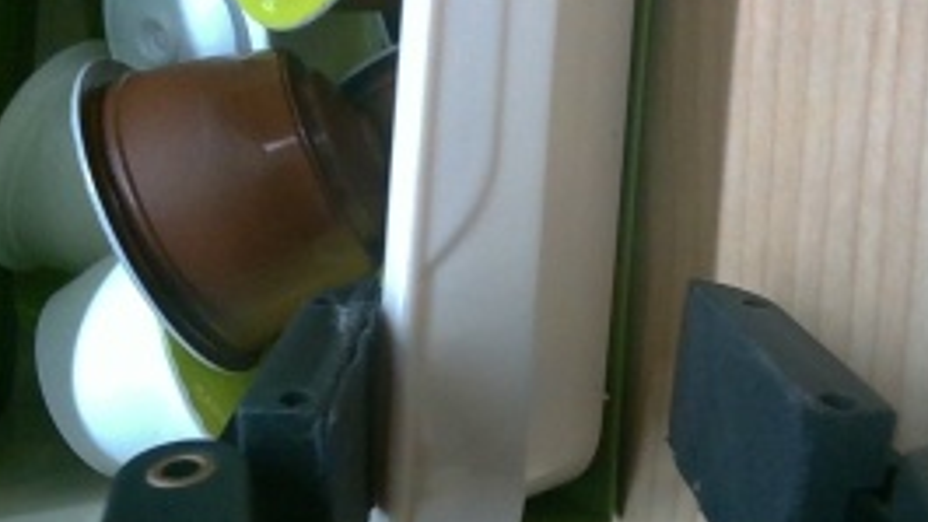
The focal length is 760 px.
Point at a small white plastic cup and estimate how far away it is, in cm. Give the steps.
Location: (43, 232)
Edges: (40, 266), (56, 53)
Apparent size = sqrt((56 - 40)^2 + (266 - 53)^2) = 214 px
Actual size: about 4.2 cm
Depth = focal length * actual size / apparent size = 760 * 4.2 / 214 = 14.9 cm
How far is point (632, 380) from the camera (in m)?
0.15
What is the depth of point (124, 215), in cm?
10.3
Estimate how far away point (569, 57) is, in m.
0.11
